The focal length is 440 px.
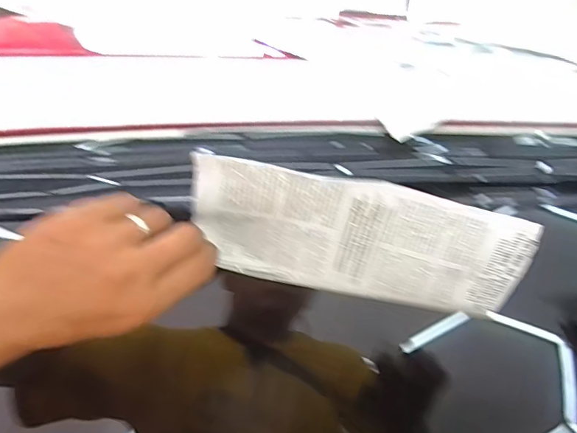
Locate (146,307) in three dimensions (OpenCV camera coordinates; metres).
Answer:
(-0.089, 0.059, 0.301)

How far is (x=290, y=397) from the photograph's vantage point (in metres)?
0.739

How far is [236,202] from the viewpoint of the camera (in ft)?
1.175

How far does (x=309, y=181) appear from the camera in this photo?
0.339m

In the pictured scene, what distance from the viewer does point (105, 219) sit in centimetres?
30.6

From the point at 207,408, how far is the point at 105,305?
1.654ft

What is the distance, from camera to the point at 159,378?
2.351ft

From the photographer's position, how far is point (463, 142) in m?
0.398

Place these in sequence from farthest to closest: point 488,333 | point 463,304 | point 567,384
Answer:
point 488,333, point 567,384, point 463,304

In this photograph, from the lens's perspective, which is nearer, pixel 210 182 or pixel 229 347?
pixel 210 182

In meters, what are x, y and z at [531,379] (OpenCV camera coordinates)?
(0.709, 0.477, 1.180)

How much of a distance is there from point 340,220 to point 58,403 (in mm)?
544

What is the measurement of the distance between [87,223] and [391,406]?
466mm

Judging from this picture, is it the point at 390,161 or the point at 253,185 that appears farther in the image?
the point at 390,161

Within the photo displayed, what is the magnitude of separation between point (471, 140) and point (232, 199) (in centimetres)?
22.5

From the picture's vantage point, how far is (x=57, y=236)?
0.292 meters

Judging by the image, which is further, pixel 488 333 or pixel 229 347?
pixel 488 333

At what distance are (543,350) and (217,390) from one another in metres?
0.967

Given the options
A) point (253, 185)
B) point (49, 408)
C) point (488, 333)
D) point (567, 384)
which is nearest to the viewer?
point (253, 185)

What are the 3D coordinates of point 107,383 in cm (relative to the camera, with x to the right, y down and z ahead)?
(-26.1, 24.9, 69.7)

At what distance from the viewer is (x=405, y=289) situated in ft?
1.247

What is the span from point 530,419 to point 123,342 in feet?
3.682

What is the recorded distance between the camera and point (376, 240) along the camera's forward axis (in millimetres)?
359
